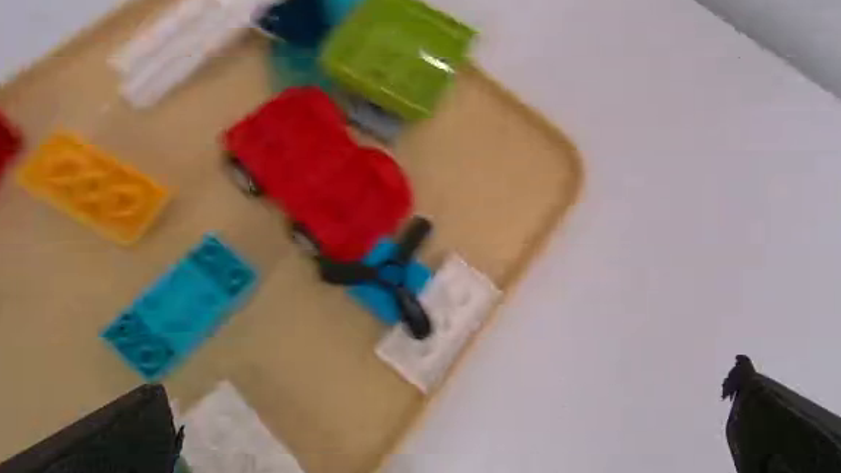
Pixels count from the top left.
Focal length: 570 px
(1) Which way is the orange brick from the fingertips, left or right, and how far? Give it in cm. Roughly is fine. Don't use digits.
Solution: Seventeen centimetres left
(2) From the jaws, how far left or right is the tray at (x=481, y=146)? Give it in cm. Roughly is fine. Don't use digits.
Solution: Two centimetres right
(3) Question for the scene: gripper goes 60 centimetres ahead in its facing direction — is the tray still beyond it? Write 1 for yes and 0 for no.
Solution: 0
